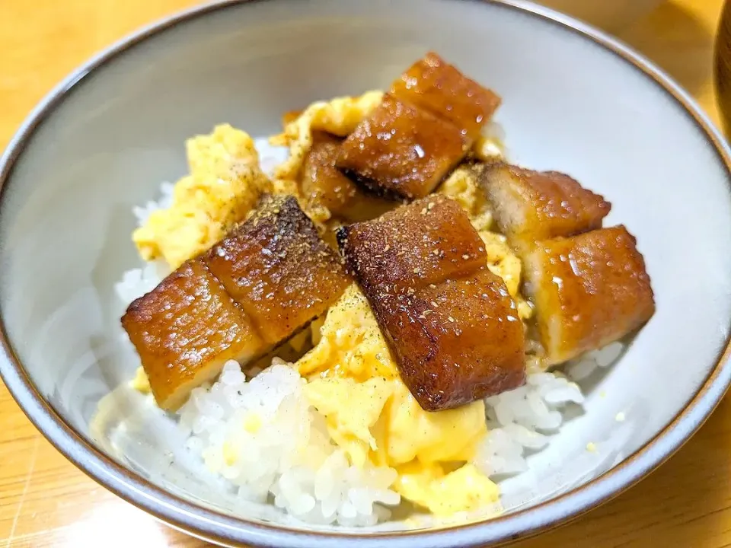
Operator: What's the range from the camera to the glazed brown fillet at x=234, y=299?
Options: 3.2 inches | 6.6 inches
Robot: 6.6 inches
